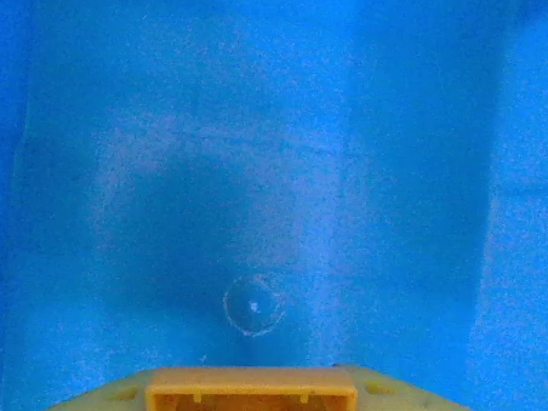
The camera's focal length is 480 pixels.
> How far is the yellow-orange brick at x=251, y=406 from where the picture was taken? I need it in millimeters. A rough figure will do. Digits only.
71
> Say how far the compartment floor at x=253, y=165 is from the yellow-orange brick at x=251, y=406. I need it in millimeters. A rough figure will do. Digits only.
68
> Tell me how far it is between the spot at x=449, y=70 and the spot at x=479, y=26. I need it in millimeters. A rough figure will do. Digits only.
15
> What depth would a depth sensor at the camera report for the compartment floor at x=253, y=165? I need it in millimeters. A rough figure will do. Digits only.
125
